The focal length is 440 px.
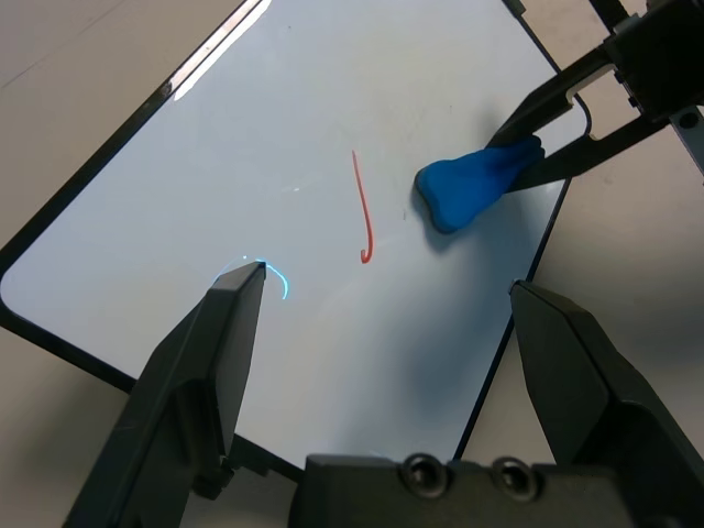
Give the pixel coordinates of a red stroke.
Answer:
(363, 210)

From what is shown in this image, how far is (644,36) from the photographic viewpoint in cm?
17.5

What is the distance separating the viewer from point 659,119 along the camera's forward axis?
0.182 metres

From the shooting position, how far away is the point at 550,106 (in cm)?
21.8

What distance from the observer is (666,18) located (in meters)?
0.170

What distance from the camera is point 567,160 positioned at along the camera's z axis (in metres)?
0.219

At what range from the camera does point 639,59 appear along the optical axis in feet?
0.583

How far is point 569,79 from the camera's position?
20.9 centimetres
